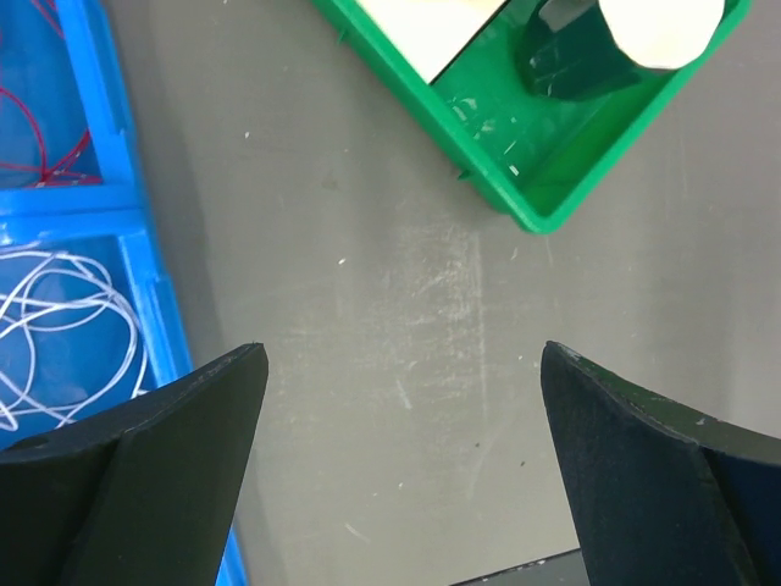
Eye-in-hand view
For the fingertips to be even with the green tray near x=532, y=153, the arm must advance 24.5 centimeters.
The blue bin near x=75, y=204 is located 17.8 centimeters from the end effector's fingertips.
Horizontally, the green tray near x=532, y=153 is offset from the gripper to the right.
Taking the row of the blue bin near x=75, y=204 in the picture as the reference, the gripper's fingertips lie below it.
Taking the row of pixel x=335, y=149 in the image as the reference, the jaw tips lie below it.
